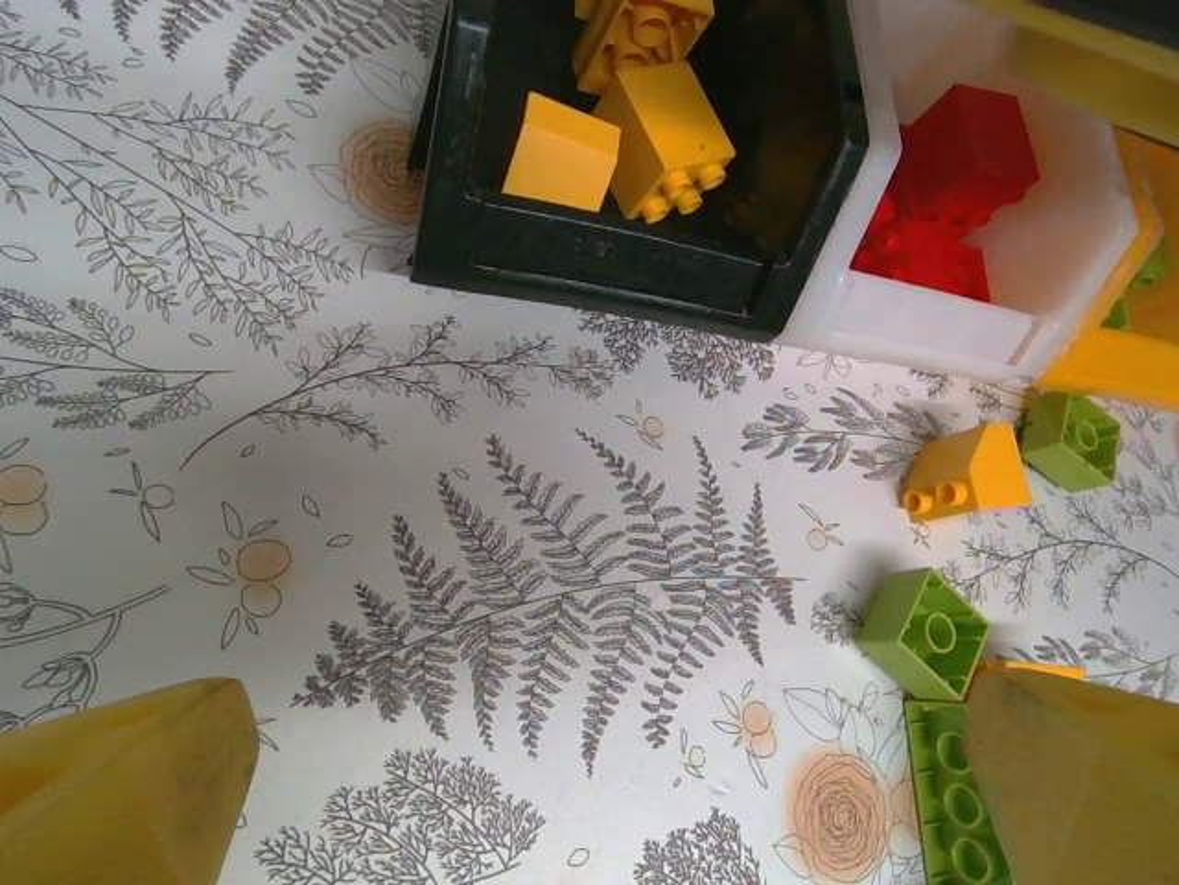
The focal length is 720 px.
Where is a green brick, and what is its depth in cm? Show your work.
Location: (927, 633)
Edges: (889, 676), (962, 596)
Span in the image = √((962 − 889)² + (676 − 596)²) = 108 px
Real span ≈ 3.7 cm
Depth = focal length × real span ÷ span in the image = 720 × 3.7 ÷ 108 = 24.7 cm
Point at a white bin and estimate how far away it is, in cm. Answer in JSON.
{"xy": [931, 345], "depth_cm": 25.6}
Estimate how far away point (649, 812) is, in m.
0.208
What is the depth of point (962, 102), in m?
0.269
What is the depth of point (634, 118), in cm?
23.8
